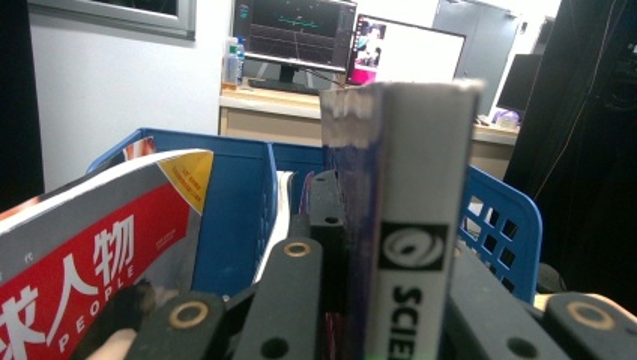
Input: Who's farther from the camera here, point [487, 206] or point [21, 162]? Use a full sentence.
Output: Of point [487, 206] and point [21, 162], the camera is farther from point [21, 162].
Input: Does point [122, 60] sit beyond the 200 centimeters mark from the camera?
Output: nope
Input: how far is it point [21, 162] to point [616, 197]
[centimetres] Use a full sentence.
Output: The segment joining point [21, 162] and point [616, 197] has a length of 220.3 centimeters.
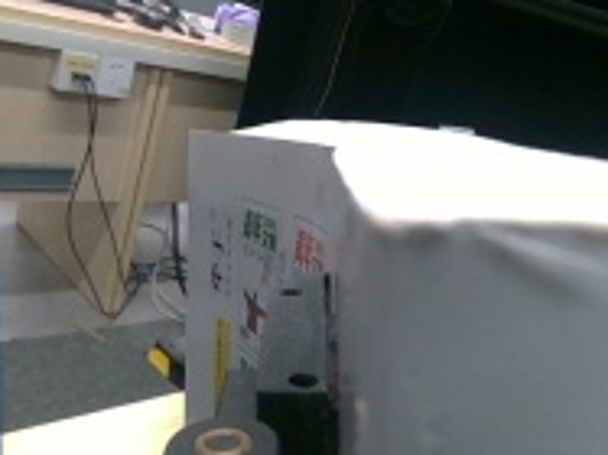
Input: Who's farther from the camera here, point [118, 326] or point [469, 323]? Use a full sentence.
Output: Of point [118, 326] and point [469, 323], the camera is farther from point [118, 326].
Input: Does point [317, 112] sit beyond the 80 centimeters mark from the camera?
Output: yep
Input: how far is it point [173, 190] to point [469, 323]
[centimetres] Use a full sentence.
Output: The segment joining point [173, 190] and point [469, 323] has a length of 186.0 centimeters.
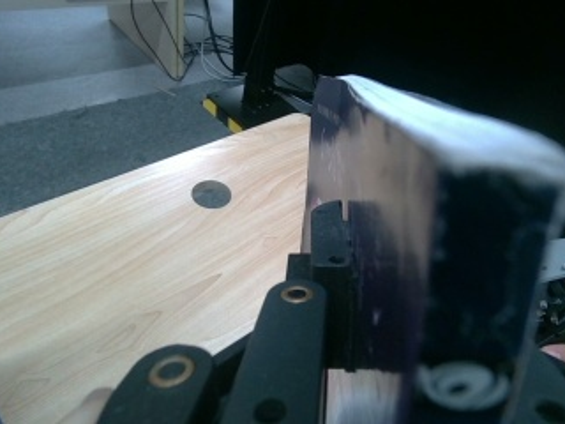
Input: Does point [223, 55] sit beyond the 100 centimeters mark from the camera?
Output: yep
Input: how far is it point [112, 115] to point [138, 80]
[centimetres] Use a full sentence.
Output: The segment joining point [112, 115] and point [138, 80] has a length of 26.9 centimeters.
